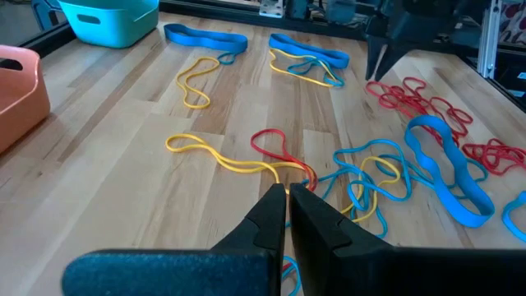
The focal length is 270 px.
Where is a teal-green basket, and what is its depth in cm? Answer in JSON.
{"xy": [110, 23], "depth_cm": 37.8}
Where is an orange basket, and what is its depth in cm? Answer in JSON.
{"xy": [25, 99], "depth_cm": 23.9}
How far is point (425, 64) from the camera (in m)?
0.52
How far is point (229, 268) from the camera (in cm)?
3.5
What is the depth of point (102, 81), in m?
0.34
